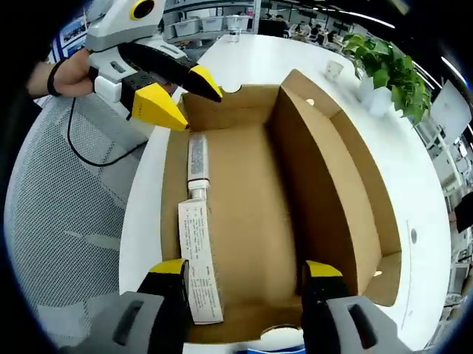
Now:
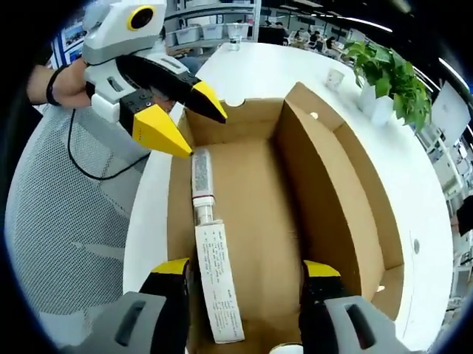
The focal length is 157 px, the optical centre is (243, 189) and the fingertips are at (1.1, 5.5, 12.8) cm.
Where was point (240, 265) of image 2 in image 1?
[233, 249]
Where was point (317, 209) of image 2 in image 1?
[312, 193]
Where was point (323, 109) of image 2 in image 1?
[319, 96]
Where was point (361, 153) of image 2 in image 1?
[358, 141]
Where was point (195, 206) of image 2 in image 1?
[190, 189]
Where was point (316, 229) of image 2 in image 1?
[311, 214]
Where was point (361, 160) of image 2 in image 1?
[358, 147]
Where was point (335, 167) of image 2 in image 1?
[331, 153]
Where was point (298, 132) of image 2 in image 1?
[293, 117]
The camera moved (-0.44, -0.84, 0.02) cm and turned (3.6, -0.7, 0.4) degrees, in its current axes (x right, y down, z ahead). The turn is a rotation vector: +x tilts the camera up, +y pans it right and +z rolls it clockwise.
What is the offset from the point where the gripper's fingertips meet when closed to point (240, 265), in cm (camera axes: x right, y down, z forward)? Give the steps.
Same point in image 1: (233, 249)
Lens distortion: small
With the camera's turn undone = (233, 249) rotated by (-3.6, 0.7, -0.4) degrees = (235, 261)
Disparity in x = 235 - 240 = -5 px, too small to triangulate
Depth ≈ 17.8 cm
Right of the camera ≈ -0.4 cm
Down from the camera ≈ 9.5 cm
Offset = (right, down, depth) - fingertips = (-0.4, 9.5, 17.8) - (1.1, 5.5, 12.8) = (-1.5, 4.0, 5.0) cm
Between the fingers? no
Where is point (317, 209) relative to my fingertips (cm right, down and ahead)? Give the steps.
Same point in image 1: (312, 193)
Lens distortion: small
With the camera's turn undone = (312, 193) rotated by (-3.6, 0.7, -0.4) degrees = (315, 202)
Disparity in y = 202 - 209 = -7 px, too small to triangulate
Depth ≈ 16.6 cm
Right of the camera ≈ 8.5 cm
Down from the camera ≈ 2.3 cm
Offset = (right, down, depth) - fingertips = (8.5, 2.3, 16.6) - (1.1, 5.5, 12.8) = (7.4, -3.2, 3.8) cm
Between the fingers? no
